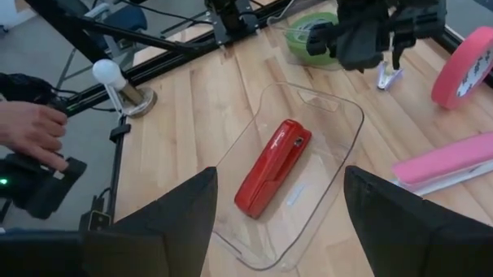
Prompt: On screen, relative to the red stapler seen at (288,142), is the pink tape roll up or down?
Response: up

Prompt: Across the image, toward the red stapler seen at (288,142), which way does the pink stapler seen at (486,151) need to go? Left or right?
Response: left

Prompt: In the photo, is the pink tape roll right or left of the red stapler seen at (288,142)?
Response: right

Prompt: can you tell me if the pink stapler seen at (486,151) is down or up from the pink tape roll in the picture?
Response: down

